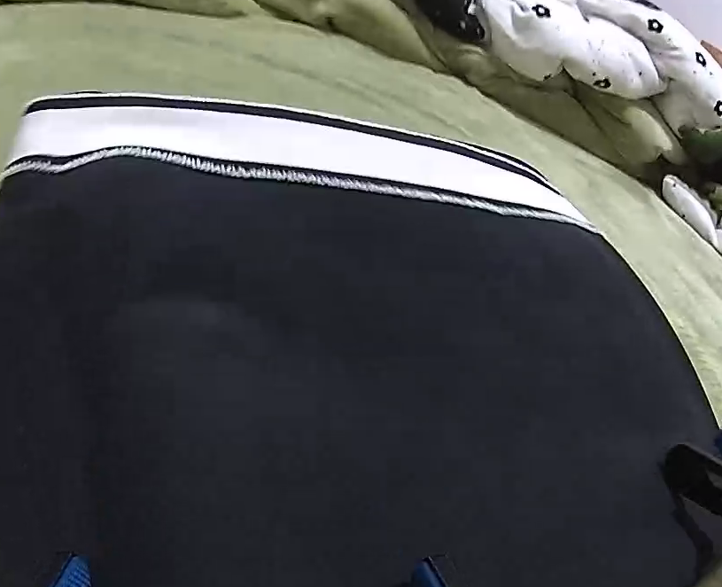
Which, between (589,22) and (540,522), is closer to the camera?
(540,522)

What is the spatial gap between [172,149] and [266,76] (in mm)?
318

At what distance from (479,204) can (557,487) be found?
0.471 feet

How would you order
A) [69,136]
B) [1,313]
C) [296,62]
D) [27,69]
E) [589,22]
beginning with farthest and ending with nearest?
[589,22], [296,62], [27,69], [69,136], [1,313]

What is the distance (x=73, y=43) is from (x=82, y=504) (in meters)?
0.499

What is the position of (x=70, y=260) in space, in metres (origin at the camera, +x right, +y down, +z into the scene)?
(-0.095, -0.015, 0.164)

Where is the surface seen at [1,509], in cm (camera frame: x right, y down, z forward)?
(-8.9, 5.1, 10.6)

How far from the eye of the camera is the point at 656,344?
0.832 feet

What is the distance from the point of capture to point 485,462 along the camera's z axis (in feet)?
0.543

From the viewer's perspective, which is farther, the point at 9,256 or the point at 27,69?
the point at 27,69

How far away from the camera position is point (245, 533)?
0.396 feet

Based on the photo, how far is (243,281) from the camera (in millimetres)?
179

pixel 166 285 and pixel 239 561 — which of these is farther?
pixel 166 285

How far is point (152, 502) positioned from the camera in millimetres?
119

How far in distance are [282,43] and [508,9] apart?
0.346 meters

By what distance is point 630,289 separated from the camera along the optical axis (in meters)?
0.278

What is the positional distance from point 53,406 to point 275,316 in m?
0.075

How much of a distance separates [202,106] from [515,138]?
491mm

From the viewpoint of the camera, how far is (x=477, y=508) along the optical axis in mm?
152

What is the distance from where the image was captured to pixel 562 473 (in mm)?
173

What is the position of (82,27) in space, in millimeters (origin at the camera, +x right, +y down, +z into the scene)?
(-281, -315, 502)

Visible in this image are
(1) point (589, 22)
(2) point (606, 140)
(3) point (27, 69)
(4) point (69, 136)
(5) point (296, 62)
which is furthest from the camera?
(2) point (606, 140)

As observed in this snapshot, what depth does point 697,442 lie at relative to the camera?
0.216 metres
